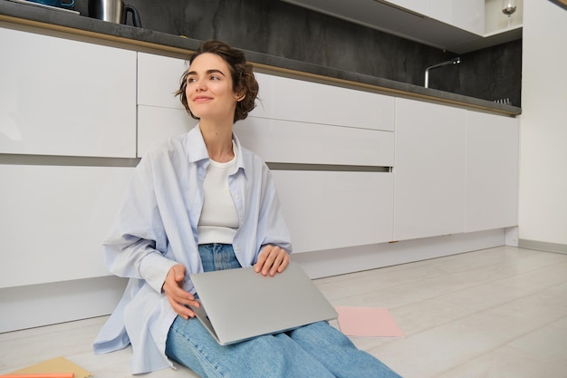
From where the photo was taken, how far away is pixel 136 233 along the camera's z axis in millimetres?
1122

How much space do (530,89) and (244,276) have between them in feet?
8.56

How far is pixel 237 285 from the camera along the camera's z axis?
3.50 ft

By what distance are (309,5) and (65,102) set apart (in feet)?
5.76

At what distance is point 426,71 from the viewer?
322cm

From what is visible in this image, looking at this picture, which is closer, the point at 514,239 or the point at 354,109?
the point at 354,109

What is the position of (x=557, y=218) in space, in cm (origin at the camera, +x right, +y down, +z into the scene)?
(176, 19, 271)

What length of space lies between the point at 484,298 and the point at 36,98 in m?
1.74

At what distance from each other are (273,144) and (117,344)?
3.01 ft

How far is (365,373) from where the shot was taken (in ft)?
2.83

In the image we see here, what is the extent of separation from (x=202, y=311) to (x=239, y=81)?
70 cm

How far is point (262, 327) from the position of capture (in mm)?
975

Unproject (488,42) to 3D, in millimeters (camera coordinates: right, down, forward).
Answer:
(1560, -1116, 3197)

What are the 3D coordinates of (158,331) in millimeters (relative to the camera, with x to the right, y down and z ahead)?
(-309, 350, 1035)

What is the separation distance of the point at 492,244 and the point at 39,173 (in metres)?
2.77

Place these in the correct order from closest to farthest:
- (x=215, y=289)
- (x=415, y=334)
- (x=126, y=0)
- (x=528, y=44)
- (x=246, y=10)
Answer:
(x=215, y=289) < (x=415, y=334) < (x=126, y=0) < (x=246, y=10) < (x=528, y=44)

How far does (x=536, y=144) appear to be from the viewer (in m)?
2.81

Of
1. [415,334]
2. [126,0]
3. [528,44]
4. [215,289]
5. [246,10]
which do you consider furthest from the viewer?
[528,44]

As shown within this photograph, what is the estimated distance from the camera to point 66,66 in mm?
1258

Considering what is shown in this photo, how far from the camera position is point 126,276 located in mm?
1146

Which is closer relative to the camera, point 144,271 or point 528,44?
point 144,271

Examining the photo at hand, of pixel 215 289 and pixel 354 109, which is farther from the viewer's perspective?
pixel 354 109

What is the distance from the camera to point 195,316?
1028 millimetres
